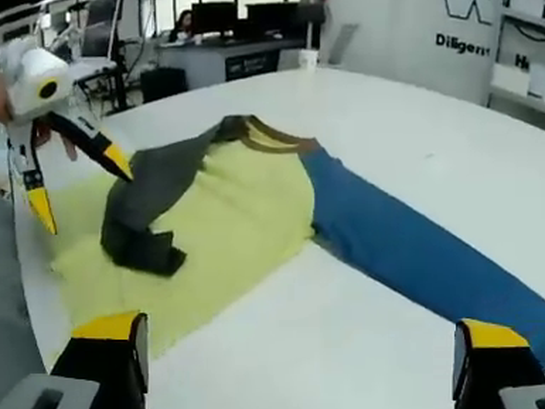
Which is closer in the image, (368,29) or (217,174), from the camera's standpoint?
(217,174)

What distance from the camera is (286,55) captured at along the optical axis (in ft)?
7.92

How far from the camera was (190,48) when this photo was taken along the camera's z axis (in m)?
2.29

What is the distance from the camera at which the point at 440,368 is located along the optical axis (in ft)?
0.59

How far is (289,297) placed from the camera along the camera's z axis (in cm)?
25.0

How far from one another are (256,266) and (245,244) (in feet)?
0.11

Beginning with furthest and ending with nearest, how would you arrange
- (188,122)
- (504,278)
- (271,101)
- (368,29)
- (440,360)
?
(368,29), (271,101), (188,122), (504,278), (440,360)

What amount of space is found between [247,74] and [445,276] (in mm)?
2453

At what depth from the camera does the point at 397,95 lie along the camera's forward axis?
813 millimetres

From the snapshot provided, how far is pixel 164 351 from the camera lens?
0.20m

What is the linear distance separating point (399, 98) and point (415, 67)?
6.355 ft

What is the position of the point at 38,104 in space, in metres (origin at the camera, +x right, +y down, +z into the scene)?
(-0.239, -0.095, 0.222)

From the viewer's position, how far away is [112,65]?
2.301 ft

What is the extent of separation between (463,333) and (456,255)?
0.23m

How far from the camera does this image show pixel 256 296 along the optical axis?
9.92 inches

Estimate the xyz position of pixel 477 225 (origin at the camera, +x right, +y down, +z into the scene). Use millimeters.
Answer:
(256, 31, 312)

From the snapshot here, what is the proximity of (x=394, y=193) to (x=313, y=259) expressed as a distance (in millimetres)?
168

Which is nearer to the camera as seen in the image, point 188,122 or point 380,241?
point 380,241

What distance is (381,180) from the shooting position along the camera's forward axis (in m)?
0.40

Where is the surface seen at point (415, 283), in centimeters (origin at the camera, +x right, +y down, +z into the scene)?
(13.1, 7.6, 25.0)

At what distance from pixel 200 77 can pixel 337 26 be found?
4.423 ft

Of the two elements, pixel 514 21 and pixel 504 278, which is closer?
pixel 504 278

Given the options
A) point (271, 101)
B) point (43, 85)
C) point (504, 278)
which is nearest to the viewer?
point (43, 85)
